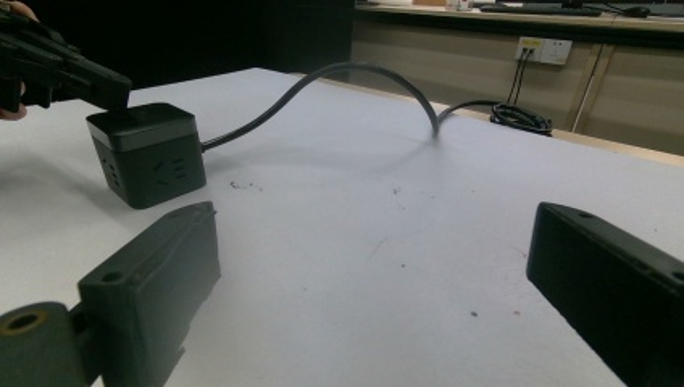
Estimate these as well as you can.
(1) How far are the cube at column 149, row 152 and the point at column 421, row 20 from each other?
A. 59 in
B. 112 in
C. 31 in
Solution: A
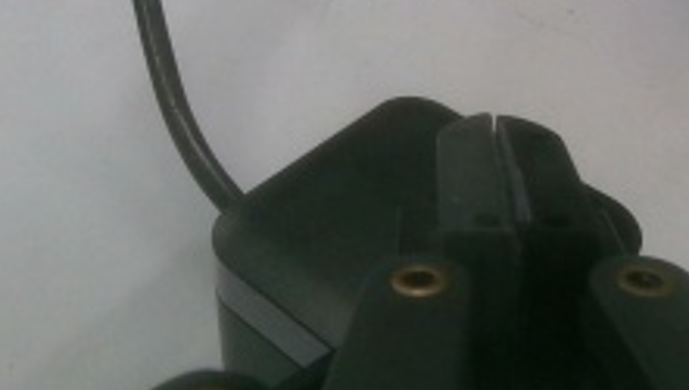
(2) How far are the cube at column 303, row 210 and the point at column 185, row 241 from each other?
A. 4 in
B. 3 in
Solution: B
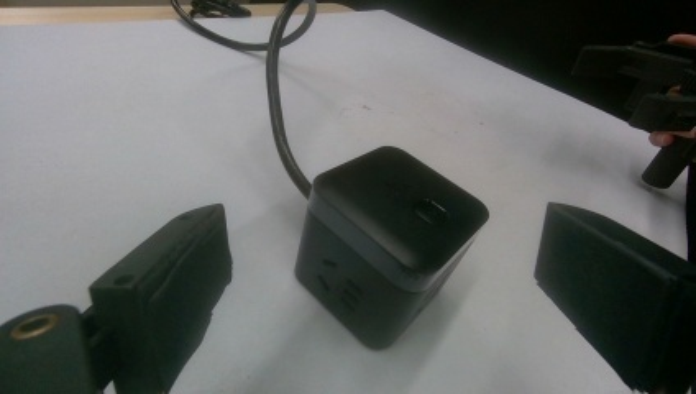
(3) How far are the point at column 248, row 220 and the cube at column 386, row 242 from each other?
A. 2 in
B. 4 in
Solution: B
